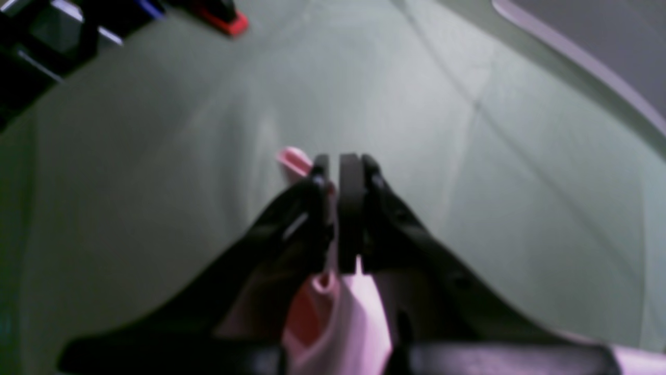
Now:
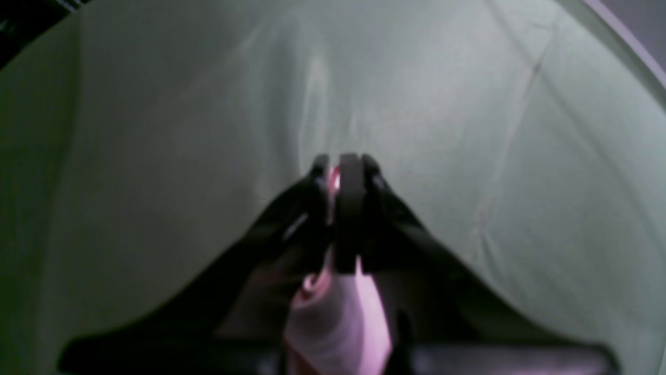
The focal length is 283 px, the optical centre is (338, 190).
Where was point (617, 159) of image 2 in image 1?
[559, 183]
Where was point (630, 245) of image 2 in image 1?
[577, 267]
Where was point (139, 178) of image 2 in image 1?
[94, 257]
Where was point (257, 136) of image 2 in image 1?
[208, 203]
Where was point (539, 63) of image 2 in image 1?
[479, 101]
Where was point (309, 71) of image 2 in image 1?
[258, 134]
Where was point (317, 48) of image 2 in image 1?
[266, 111]
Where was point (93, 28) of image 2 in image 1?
[52, 115]
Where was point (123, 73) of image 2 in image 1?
[79, 155]
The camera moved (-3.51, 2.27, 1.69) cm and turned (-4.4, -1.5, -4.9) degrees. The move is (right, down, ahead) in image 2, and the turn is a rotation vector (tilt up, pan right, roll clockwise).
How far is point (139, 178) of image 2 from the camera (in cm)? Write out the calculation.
In image 1: (94, 257)
Lens distortion: small
With the camera's turn undone = (94, 257) rotated by (4.4, 1.5, 4.9) degrees = (106, 213)
Shift in y = 213 - 178 = 35 px
Pixels from centre = 213 - 190 = 23 px
Depth = (focal length * move down - pixels from centre * move ahead) / shift = (283 * 2.27 - 23 * 1.69) / 35 = (642.41 - 38.87) / 35 = 603.54 / 35 = 17.2 cm
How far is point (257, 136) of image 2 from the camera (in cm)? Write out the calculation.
In image 1: (208, 203)
Lens distortion: small
With the camera's turn undone = (208, 203) rotated by (4.4, 1.5, 4.9) degrees = (217, 171)
Shift in x = 217 - 257 = -40 px
Pixels from centre = 217 - 338 = -121 px
Depth = (focal length * move right - pixels from centre * move ahead) / shift = (283 * (-3.51) - (-121) * 1.69) / (-40) = (-993.33 - (-204.49)) / (-40) = -788.84 / (-40) = 19.7 cm
